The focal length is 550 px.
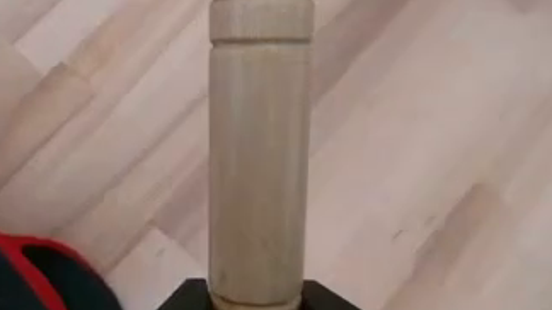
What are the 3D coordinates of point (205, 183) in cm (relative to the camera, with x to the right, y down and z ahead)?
(-4.1, 1.6, 30.9)

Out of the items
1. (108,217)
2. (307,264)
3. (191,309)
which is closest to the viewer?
(191,309)

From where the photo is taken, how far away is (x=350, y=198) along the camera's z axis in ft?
1.11

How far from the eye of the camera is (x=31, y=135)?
0.914 ft

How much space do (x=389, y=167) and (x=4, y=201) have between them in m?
0.22

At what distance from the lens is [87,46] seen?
29.7 cm

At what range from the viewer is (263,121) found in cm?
9.0

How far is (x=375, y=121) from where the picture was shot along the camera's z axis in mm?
352

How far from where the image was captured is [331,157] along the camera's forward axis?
1.110 ft

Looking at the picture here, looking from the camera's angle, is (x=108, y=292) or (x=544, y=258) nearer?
(x=108, y=292)

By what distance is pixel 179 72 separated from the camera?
0.31 metres

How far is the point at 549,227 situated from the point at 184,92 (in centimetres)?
25.8

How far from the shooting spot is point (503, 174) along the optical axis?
1.249ft

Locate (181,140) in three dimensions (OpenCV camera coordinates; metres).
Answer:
(-0.054, -0.008, 0.307)

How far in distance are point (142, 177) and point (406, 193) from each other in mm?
163

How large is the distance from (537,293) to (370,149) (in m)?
0.15

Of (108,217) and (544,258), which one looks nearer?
(108,217)

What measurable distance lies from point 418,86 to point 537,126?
0.09 meters

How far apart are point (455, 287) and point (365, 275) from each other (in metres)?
0.06

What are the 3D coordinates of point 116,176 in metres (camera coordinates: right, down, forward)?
(-0.087, 0.011, 0.291)

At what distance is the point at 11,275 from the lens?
0.21 m

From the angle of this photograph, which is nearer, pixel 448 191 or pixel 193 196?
pixel 193 196

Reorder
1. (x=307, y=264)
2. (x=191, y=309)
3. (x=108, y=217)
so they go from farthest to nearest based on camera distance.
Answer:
1. (x=307, y=264)
2. (x=108, y=217)
3. (x=191, y=309)
